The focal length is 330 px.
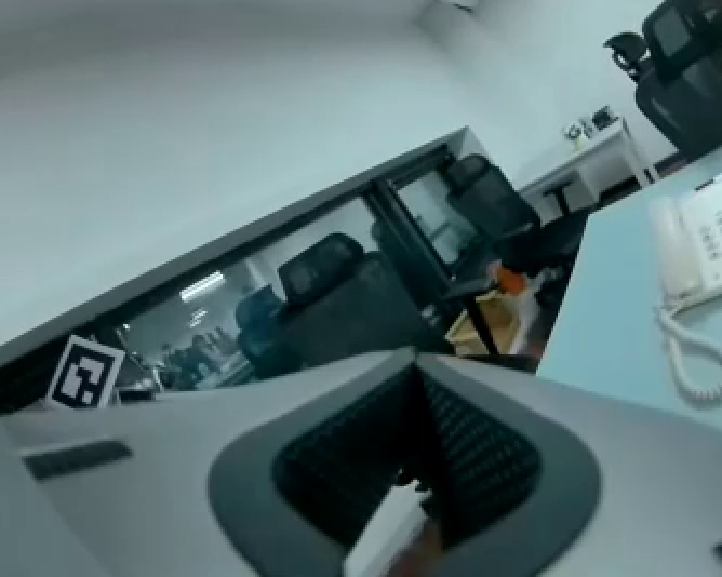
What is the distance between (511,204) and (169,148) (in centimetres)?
193.2

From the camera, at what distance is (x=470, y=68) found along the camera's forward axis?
2.671m

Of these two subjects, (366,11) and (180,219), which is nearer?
(180,219)

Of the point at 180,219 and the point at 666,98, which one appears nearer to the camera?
the point at 666,98

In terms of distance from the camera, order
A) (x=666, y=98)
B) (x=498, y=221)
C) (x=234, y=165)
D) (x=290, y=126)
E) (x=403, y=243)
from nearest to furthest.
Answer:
1. (x=666, y=98)
2. (x=234, y=165)
3. (x=290, y=126)
4. (x=498, y=221)
5. (x=403, y=243)

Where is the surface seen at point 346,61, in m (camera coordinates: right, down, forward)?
(-0.149, -1.557, 1.917)

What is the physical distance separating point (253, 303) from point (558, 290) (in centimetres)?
178.1

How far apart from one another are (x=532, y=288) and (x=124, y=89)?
268.3 centimetres

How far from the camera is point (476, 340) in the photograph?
5.896 feet

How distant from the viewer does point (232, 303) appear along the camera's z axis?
1.610m

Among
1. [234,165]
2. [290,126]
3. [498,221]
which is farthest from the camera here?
[498,221]

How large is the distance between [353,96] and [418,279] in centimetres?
131.0

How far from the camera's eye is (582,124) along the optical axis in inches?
64.44

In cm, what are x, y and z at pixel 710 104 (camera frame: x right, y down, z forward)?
(83.0, -36.9, 42.3)

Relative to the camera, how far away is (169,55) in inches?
50.56

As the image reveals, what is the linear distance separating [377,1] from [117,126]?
245.4 cm

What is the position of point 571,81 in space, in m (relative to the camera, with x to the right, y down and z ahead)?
(1.853, -1.730, 2.076)

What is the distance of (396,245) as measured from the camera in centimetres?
220.2

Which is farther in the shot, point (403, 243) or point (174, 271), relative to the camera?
point (403, 243)

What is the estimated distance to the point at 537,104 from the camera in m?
2.410

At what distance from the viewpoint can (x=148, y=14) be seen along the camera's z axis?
4.055 ft

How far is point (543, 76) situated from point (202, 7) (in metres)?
2.844

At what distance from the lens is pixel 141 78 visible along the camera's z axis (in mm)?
1200
